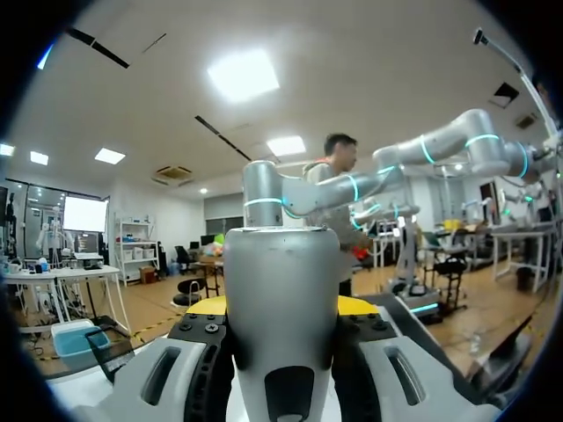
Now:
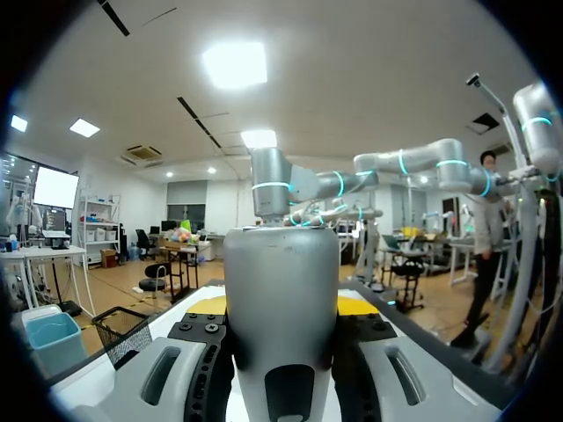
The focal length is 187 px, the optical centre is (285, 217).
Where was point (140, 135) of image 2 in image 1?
[165, 156]
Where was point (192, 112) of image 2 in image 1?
[212, 128]
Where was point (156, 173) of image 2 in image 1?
[190, 191]
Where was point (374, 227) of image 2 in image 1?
[412, 224]
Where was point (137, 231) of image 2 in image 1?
[176, 248]
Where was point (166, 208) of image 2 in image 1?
[205, 223]
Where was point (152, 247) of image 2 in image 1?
[192, 262]
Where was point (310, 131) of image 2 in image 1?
[336, 131]
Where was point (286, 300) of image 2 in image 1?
moved
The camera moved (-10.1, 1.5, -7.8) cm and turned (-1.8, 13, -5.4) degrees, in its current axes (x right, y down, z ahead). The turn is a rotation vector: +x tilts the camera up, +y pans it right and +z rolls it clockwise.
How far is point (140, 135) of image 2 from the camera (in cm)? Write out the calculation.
Same point in image 1: (165, 156)
Lens distortion: too large to triangulate
Depth ≈ 236.6 cm
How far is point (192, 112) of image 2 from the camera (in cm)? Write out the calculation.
Same point in image 1: (212, 128)
Lens distortion: too large to triangulate
Depth ≈ 212.2 cm
